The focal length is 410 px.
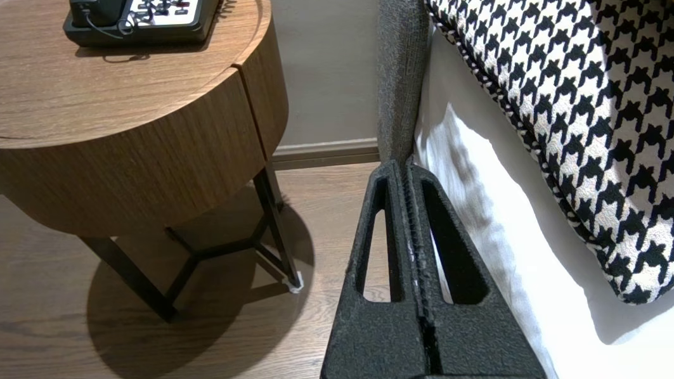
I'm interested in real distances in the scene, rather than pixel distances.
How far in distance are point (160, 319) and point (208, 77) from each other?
0.666 meters

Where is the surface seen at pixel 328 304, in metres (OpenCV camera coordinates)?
(-0.019, 0.256, 0.911)

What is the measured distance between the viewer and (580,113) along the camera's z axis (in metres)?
0.280

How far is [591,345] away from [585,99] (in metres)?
0.171

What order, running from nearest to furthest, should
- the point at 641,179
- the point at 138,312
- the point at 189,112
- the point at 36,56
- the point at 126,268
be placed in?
the point at 641,179 → the point at 189,112 → the point at 36,56 → the point at 126,268 → the point at 138,312

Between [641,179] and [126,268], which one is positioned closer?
[641,179]

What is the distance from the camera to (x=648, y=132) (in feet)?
0.847

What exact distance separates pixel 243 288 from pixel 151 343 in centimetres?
21.4

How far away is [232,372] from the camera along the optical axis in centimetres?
83.0

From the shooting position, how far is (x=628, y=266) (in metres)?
0.238

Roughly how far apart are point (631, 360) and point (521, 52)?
0.780 feet

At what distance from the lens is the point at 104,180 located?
42.9 cm

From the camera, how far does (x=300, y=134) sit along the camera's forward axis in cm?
107.6

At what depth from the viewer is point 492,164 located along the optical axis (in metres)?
0.375

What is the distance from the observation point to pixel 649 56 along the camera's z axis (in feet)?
0.920

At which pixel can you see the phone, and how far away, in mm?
[145, 0], 482 mm

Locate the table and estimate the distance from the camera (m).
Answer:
[108,125], 0.408 m

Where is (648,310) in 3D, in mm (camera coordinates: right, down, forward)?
(206, 80, 258)

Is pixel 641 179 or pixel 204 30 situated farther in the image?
pixel 204 30
